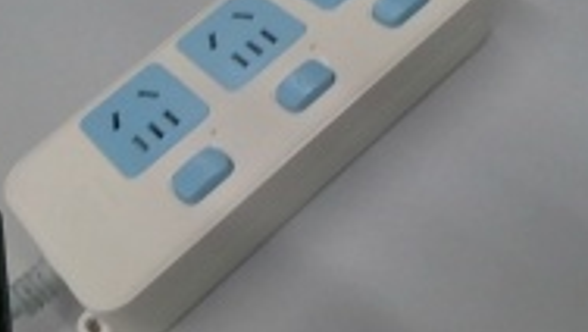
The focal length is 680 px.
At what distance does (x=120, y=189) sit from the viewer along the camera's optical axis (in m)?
0.21

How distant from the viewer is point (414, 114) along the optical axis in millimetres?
232

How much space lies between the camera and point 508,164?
21.5 cm

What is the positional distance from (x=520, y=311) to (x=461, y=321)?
1.6cm

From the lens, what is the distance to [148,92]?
0.22 m

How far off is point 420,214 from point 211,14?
0.10 meters

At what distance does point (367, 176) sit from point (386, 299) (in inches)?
1.66

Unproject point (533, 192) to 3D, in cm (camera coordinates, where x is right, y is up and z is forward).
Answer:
(7.2, -0.8, 20.8)

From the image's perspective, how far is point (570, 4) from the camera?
0.792 feet

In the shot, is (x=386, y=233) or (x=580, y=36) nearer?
(x=386, y=233)

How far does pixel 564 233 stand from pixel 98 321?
0.466 feet

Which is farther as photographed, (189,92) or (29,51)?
(29,51)

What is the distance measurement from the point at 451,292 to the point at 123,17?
0.18 meters

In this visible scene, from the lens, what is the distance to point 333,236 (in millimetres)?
215

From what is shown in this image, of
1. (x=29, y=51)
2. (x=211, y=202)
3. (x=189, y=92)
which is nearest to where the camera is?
(x=211, y=202)

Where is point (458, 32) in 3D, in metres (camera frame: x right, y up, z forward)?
(0.053, 0.043, 0.224)

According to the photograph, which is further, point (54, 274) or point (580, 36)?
point (580, 36)

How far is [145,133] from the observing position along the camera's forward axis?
0.22m

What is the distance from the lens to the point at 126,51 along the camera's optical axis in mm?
279

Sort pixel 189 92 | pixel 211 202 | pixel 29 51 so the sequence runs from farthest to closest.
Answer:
pixel 29 51 > pixel 189 92 > pixel 211 202

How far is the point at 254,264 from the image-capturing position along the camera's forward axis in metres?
0.22

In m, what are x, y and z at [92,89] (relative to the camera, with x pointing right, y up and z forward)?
(-0.082, 0.031, 0.272)
